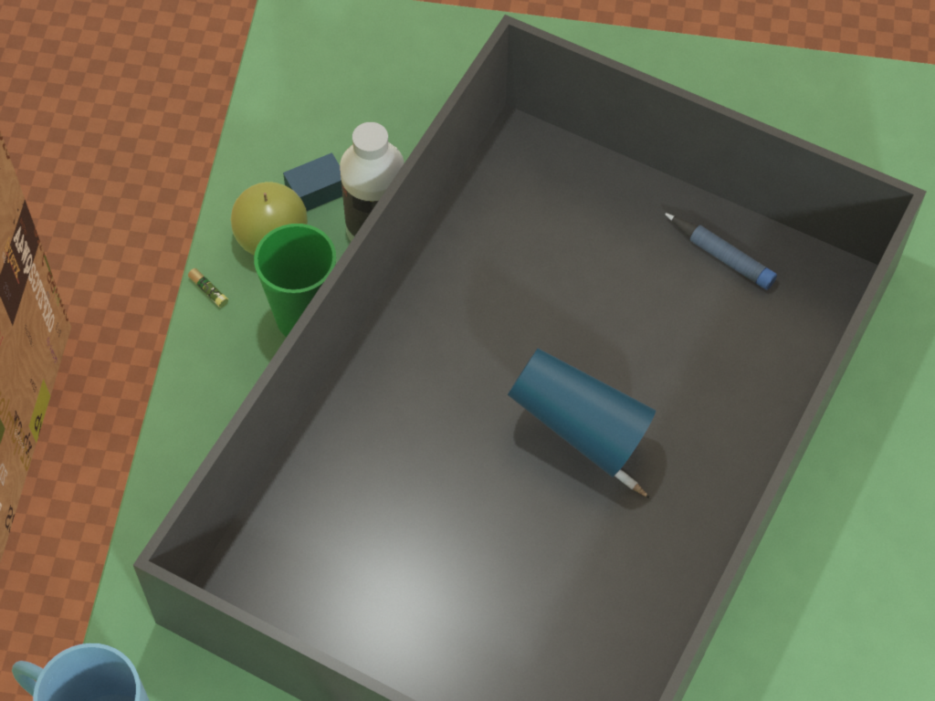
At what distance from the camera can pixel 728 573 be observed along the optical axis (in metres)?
1.378

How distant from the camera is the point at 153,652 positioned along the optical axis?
147.1 centimetres

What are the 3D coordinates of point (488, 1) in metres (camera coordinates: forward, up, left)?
(2.813, 0.533, -0.031)

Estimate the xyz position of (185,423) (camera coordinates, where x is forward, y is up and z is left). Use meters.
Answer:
(1.572, -0.063, 0.240)

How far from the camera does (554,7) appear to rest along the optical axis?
280.8 cm

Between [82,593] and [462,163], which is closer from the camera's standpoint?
[462,163]

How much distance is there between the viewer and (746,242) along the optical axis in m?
1.662

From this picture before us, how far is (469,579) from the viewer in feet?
4.921

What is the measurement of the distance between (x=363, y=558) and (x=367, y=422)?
0.410ft

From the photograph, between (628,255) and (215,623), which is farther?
(628,255)

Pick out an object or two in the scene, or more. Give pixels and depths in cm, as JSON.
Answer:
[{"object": "cup", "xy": [583, 410], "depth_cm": 149.3}, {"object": "marker", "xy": [726, 253], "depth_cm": 163.7}]

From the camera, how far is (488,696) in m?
1.451

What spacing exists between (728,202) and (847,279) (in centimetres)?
13.1

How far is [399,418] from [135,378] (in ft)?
3.267

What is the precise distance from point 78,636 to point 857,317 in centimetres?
120.9

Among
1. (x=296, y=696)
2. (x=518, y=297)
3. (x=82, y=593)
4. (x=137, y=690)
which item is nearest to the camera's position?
(x=137, y=690)

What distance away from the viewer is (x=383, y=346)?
1.607 metres

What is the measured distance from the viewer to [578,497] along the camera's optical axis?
153.6cm
